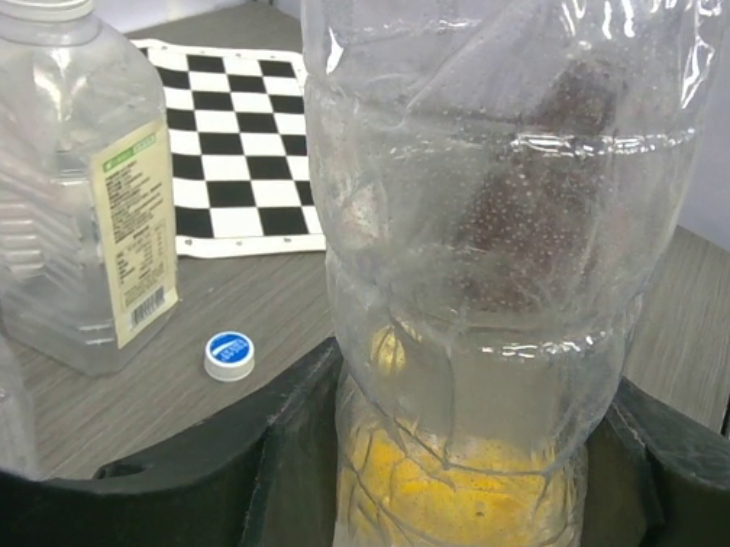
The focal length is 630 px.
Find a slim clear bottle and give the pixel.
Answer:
(509, 219)

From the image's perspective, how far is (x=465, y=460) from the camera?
0.094 meters

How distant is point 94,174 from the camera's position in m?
0.310

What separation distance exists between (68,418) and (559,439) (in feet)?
1.166

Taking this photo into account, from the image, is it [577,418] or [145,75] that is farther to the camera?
[145,75]

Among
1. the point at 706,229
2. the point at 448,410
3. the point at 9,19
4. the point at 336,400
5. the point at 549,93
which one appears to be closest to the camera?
the point at 549,93

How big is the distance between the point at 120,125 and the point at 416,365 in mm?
267

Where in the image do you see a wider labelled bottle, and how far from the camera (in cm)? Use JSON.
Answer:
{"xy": [67, 177], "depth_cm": 30.6}

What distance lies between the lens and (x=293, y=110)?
666 mm

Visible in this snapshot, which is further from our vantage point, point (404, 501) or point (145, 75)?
point (145, 75)

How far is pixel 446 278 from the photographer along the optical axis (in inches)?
3.10

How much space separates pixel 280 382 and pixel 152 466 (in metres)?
0.041

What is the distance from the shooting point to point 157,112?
33.2 centimetres

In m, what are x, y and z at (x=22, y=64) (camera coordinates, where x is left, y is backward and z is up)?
(0.142, -0.287, 0.088)

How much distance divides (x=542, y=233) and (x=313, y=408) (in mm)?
58

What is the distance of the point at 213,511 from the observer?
0.071m

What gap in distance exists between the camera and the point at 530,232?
7.3 cm

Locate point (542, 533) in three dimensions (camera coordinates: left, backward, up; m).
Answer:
(-0.030, -0.102, -0.044)

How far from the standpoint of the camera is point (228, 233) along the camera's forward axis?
1.685 ft
